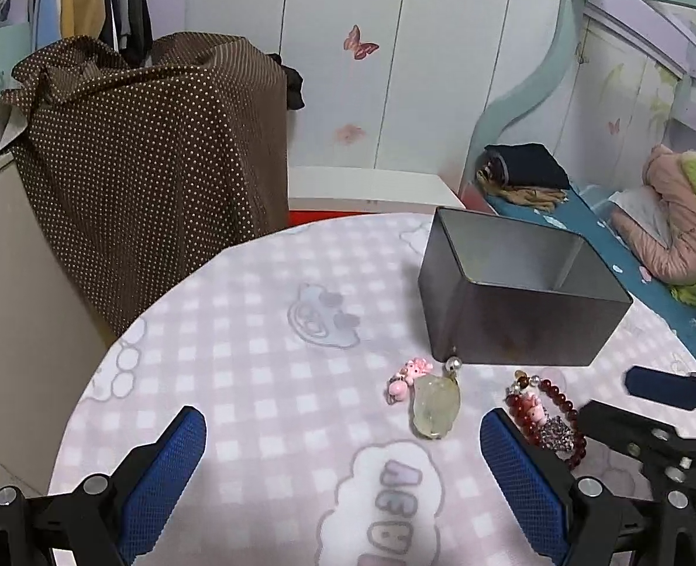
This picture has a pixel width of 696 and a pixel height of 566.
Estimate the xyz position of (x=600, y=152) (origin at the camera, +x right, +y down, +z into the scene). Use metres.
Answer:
(1.202, -0.650, 1.323)

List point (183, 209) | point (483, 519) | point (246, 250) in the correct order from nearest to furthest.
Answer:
point (483, 519)
point (246, 250)
point (183, 209)

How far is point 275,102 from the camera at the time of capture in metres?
0.78

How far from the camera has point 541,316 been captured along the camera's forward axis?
202mm

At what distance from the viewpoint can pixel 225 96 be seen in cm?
53.2

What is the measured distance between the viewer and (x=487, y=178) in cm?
123.4

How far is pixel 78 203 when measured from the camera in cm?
56.2

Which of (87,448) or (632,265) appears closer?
(87,448)

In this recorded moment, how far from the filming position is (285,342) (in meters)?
0.23

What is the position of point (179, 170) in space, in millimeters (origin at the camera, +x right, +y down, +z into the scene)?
(-278, -193, 533)

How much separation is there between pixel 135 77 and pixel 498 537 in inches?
28.17

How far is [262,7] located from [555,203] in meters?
1.31

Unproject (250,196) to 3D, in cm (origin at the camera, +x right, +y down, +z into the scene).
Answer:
(-17.4, -15.6, 61.8)

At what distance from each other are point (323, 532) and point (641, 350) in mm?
322

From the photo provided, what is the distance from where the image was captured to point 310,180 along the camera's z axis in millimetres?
1216

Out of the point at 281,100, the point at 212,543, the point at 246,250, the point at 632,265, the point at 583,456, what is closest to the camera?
the point at 212,543

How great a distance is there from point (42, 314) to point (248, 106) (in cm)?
62.8

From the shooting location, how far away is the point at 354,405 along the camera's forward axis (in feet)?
0.65

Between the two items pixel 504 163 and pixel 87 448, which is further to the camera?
pixel 504 163

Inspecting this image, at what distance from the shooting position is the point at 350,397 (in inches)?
7.99

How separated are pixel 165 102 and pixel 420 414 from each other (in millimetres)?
573

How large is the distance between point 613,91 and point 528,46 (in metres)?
0.51

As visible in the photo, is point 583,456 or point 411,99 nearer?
point 583,456
